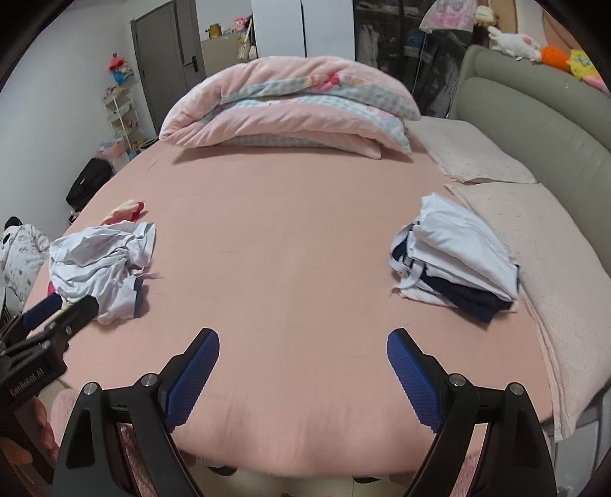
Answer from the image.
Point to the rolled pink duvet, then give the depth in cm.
x=290, y=111, 61.6 cm
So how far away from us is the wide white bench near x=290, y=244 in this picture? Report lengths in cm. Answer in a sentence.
I don't see any wide white bench in this image.
